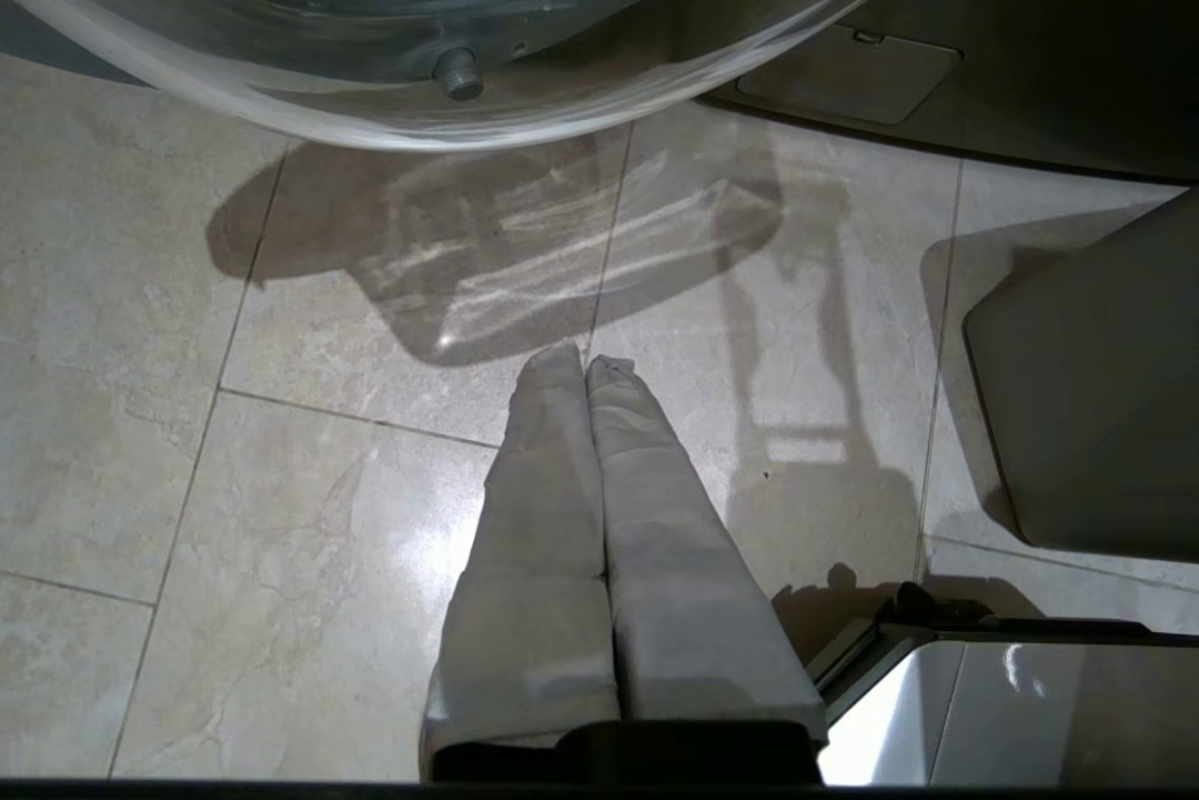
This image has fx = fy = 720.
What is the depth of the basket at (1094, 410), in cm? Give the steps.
Real span ~ 24.8 cm
Endpoints: (1094, 242), (1094, 552)
Span in the image = 552 - 242 = 310 px
Distance = focal length * real span / span in the image = 720 * 24.8 / 310 = 57.6 cm
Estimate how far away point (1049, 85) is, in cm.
59.4
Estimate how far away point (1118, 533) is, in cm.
53.7
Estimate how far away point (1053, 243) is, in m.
0.705
